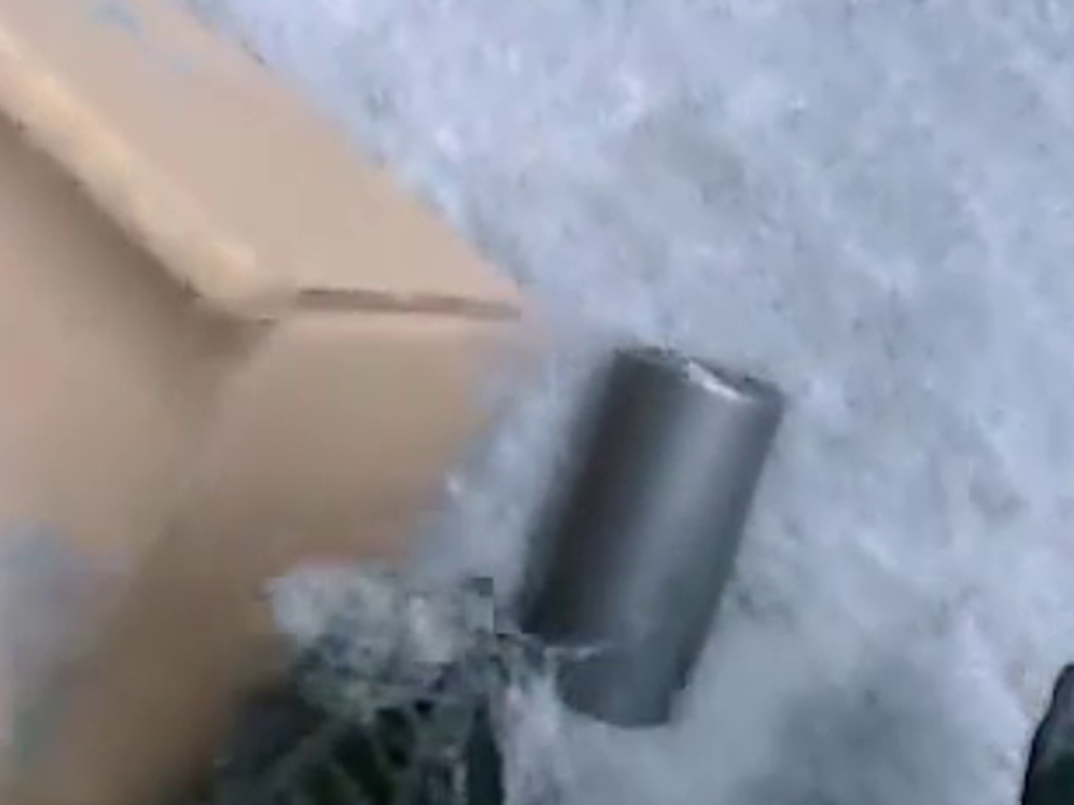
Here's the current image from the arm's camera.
1. Give me the width of the dark grey cylindrical metal sleeve at (641, 530), please. (Unit: cm)
1.8
2. Guess the length of the dark grey cylindrical metal sleeve at (641, 530). (Unit: cm)
3.5
